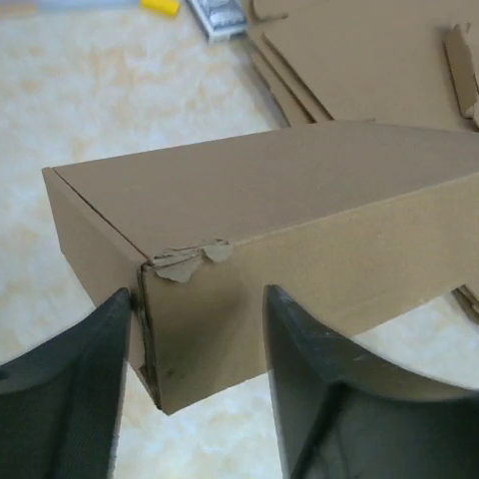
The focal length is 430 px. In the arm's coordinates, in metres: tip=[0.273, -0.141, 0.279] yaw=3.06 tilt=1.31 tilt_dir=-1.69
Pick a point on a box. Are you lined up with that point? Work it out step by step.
Box: at (362, 214)
Going straight down, the gripper lands at: (200, 295)
Offset right in the image ≈ 0.066 m
Offset up in the image ≈ 0.039 m
Image right, in the arm's axes = (cos(yaw), sin(yaw)) = (cos(3.06), sin(3.06)) = (-0.997, 0.082)
Image up, in the arm's axes = (-sin(yaw), cos(yaw)) = (-0.082, -0.997)
Move = offset right * image right + offset up * image up = 0.066 * (-0.997, 0.082) + 0.039 * (-0.082, -0.997) = (-0.069, -0.033) m
Goal = tip + move = (0.273, -0.141) + (-0.069, -0.033) = (0.204, -0.174) m
Length of the move = sqrt((-0.069)^2 + (-0.033)^2) = 0.076 m
Lined up (within 0.02 m)? 0.076 >= 0.02, so no
